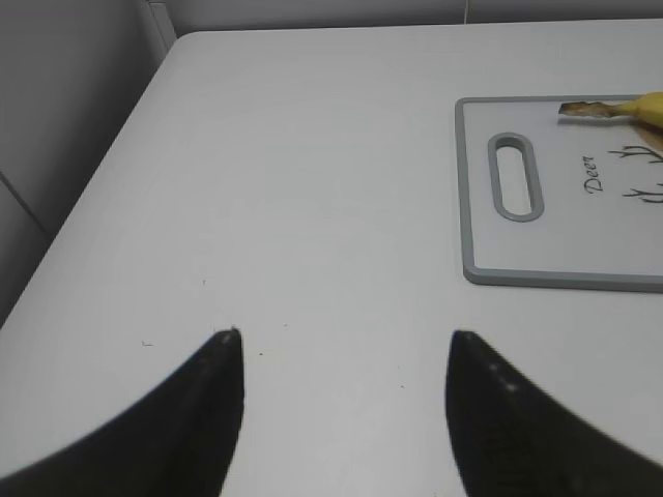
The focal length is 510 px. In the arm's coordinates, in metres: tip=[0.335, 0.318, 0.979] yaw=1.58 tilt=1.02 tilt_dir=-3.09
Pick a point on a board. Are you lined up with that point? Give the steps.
Board: pixel (559, 273)
Spot straight below the gripper: below the image
Offset right in the image ≈ 0.152 m
Offset up in the image ≈ 0.165 m
Image right, in the arm's axes = (cos(yaw), sin(yaw)) = (cos(1.58), sin(1.58)) = (-0.009, 1.000)
Image up, in the arm's axes = (-sin(yaw), cos(yaw)) = (-1.000, -0.009)
Move = offset right × image right + offset up × image up = 0.152 × (-0.009, 1.000) + 0.165 × (-1.000, -0.009) = (-0.166, 0.151) m
Goal = tip + move = (0.335, 0.318) + (-0.166, 0.151) = (0.169, 0.469) m
Length of the move = √((-0.166)² + 0.151²) = 0.224 m
Lined up (within 0.02 m)? 0.224 ≥ 0.02, so no
